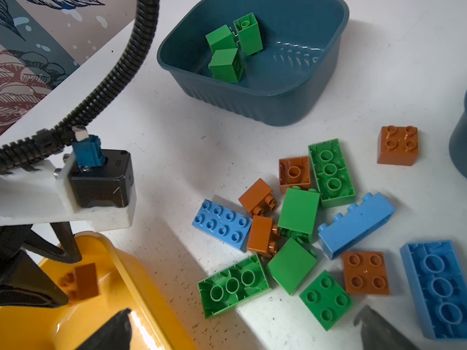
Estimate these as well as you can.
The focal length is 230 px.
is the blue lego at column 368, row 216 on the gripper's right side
yes
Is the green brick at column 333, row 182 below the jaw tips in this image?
no
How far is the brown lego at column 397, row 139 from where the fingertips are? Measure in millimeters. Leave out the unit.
227
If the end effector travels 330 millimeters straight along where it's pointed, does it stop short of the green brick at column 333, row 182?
no
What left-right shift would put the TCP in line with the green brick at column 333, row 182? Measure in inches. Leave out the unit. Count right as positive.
3.5
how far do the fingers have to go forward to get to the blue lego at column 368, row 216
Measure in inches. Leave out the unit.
4.1
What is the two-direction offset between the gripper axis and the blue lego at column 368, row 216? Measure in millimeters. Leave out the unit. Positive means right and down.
105, 21
